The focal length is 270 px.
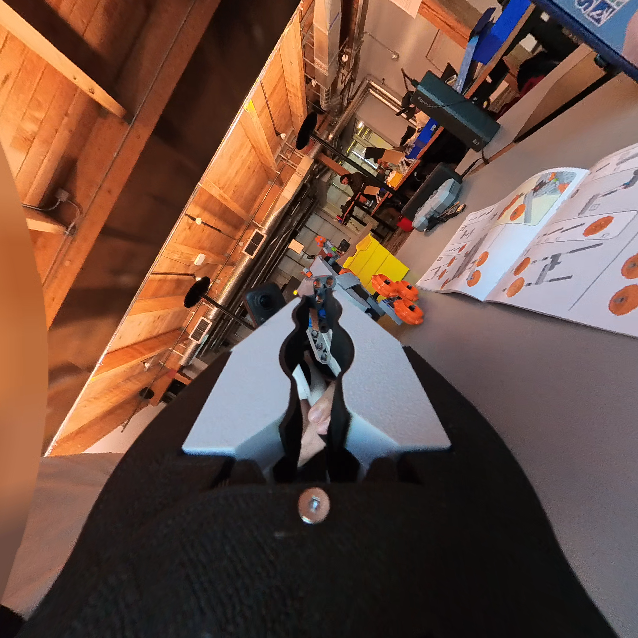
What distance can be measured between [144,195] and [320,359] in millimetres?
3389

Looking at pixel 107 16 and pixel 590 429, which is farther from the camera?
pixel 107 16

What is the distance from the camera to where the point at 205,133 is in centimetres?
265.9

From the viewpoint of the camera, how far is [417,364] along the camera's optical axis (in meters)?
0.09

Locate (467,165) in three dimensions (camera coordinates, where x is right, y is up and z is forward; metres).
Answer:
(0.325, 0.334, 0.584)

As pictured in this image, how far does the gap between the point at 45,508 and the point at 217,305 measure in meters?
3.00

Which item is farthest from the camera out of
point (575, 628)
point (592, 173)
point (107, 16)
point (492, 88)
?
point (107, 16)

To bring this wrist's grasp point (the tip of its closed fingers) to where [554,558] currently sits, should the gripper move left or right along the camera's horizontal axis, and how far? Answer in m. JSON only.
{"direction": "right", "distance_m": 0.043}

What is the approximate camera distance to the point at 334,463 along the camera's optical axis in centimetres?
26.9

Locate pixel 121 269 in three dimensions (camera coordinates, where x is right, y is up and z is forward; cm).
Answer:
(-210.7, 52.3, 285.5)

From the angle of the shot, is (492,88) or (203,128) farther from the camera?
(203,128)

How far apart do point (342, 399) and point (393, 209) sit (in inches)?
208.27

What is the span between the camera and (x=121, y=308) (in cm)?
292.5

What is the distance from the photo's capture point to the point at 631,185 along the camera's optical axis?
0.519 feet

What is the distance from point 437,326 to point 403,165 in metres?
3.64

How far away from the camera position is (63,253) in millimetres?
2732

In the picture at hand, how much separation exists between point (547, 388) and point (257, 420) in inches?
5.89

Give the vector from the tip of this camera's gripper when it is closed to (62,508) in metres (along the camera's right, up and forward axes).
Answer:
(-0.249, -0.198, 0.108)

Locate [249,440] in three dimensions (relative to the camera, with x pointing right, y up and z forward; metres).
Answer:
(-0.017, -0.030, 0.065)

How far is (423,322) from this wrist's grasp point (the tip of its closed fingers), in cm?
20.4

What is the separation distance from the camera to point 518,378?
0.512ft

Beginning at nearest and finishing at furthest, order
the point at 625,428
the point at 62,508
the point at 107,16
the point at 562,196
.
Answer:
the point at 625,428
the point at 562,196
the point at 62,508
the point at 107,16

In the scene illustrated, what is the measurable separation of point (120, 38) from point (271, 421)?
148.41 inches

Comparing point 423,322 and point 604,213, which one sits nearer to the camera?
point 604,213

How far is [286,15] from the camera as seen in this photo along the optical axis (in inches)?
98.00

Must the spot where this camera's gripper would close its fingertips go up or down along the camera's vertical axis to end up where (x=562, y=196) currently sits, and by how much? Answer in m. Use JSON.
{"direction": "up", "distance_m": 0.085}

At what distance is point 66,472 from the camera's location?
0.990 feet
